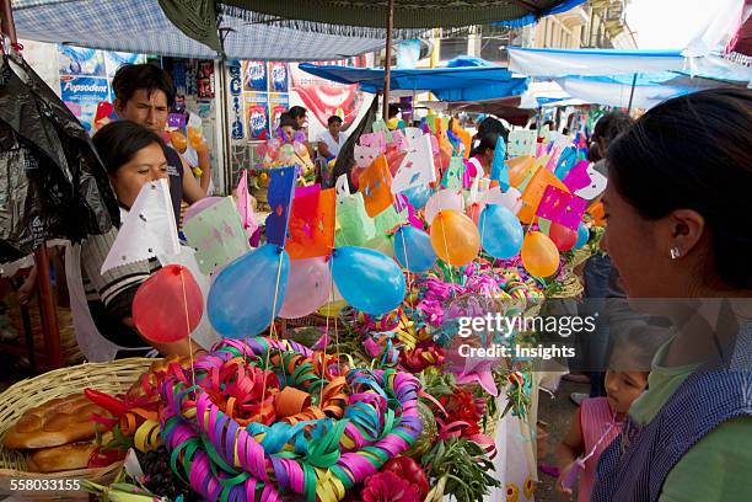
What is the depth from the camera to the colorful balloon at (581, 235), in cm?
261.8
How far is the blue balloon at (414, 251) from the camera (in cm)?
168.5
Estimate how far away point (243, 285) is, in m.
1.018
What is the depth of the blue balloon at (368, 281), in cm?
119.7
